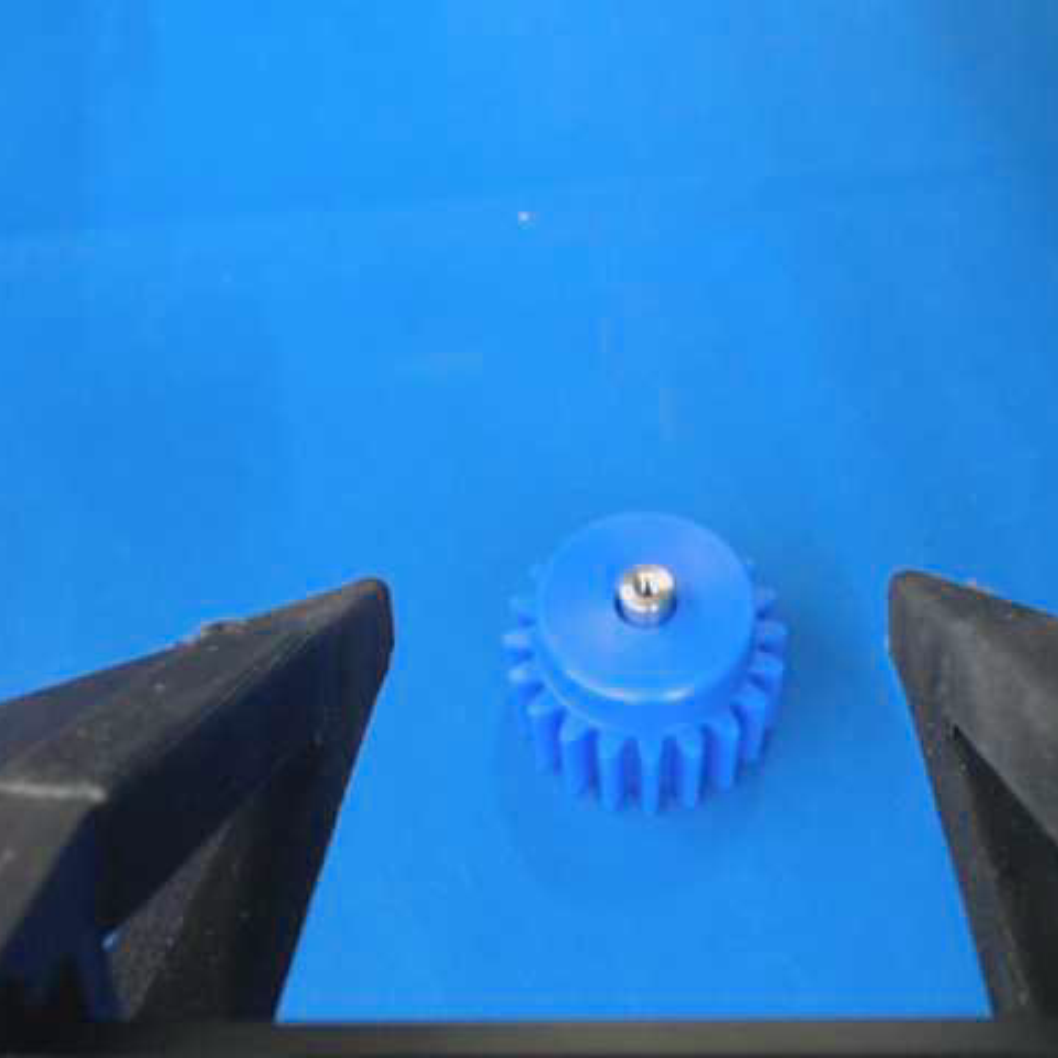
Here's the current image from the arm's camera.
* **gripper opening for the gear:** 3 inches
